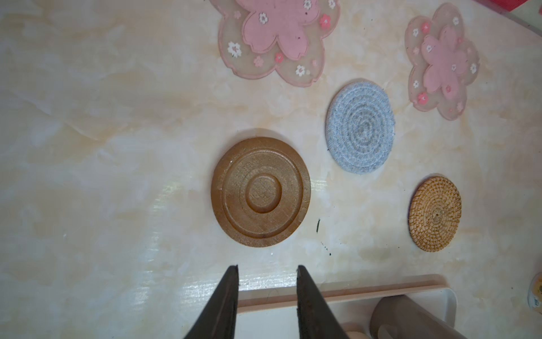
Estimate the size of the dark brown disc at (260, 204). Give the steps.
Physical span ≈ 10.8 cm
Edge pixels: (260, 137), (260, 246)
Apparent span = 246 − 137 = 109 px
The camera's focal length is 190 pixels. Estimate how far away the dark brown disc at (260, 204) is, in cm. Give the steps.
Depth = focal length × physical span ÷ apparent span = 190 × 10.8 ÷ 109 = 18.8 cm
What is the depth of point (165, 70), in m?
0.18
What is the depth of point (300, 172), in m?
0.21
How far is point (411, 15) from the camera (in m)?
0.26
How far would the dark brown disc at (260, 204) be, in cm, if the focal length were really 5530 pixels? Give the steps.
Depth = focal length × physical span ÷ apparent span = 5530 × 10.8 ÷ 109 = 547.9 cm
